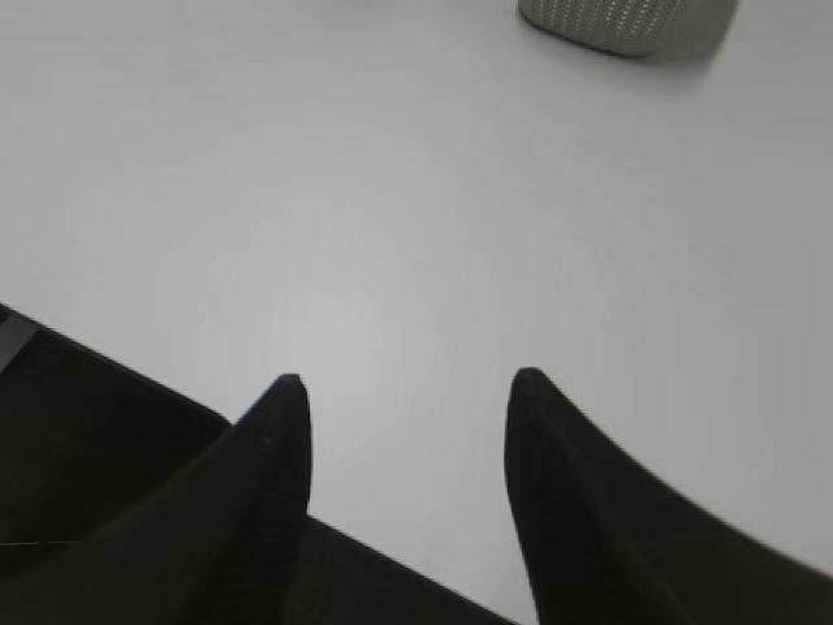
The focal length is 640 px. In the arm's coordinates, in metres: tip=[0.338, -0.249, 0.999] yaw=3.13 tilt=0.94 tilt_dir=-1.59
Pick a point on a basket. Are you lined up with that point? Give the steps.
Basket: pixel (612, 24)
Spot straight below the gripper: (403, 564)
Error right in the image ~ 0.154 m
Error up in the image ~ 0.356 m
Image right, in the arm's axes = (cos(yaw), sin(yaw)) = (cos(3.13), sin(3.13)) = (-1.000, 0.012)
Image up, in the arm's axes = (-sin(yaw), cos(yaw)) = (-0.012, -1.000)
Move = error right * image right + error up * image up = 0.154 * (-1.000, 0.012) + 0.356 * (-0.012, -1.000) = (-0.158, -0.354) m
New position = tip + move = (0.338, -0.249) + (-0.158, -0.354) = (0.180, -0.603) m
Distance to move = sqrt((-0.158)**2 + (-0.354)**2) = 0.388 m
Lined up (within 0.02 m)? 0.388 >= 0.02, so no
